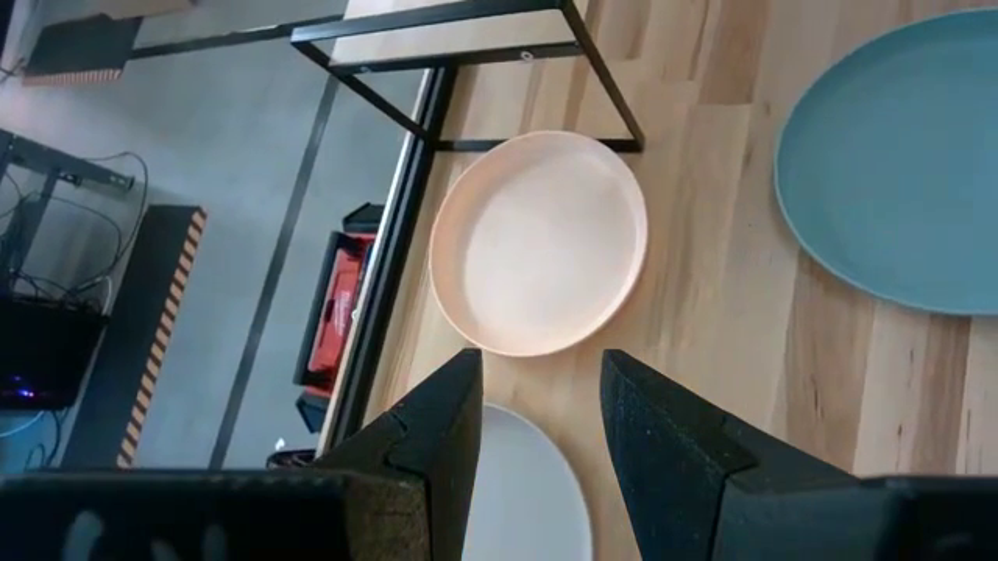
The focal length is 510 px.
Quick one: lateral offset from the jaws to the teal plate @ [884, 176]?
22.9 centimetres to the right

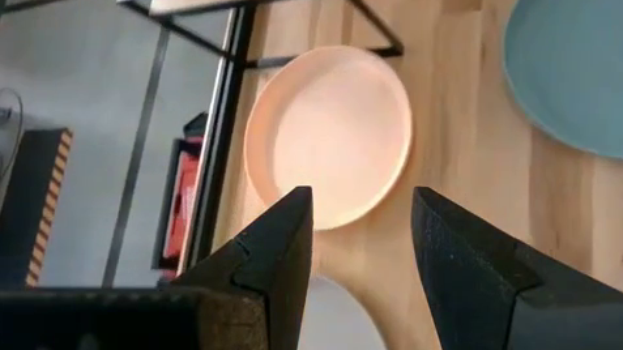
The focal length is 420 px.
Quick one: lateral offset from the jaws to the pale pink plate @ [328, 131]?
1.2 centimetres to the left

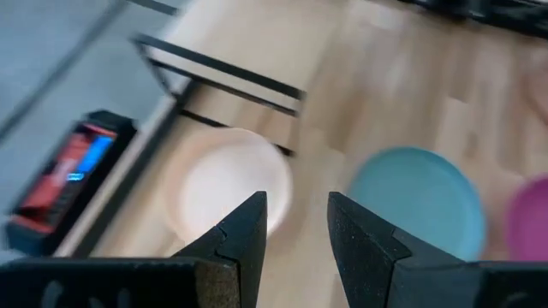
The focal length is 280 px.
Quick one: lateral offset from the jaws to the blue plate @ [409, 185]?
19.1 centimetres to the right

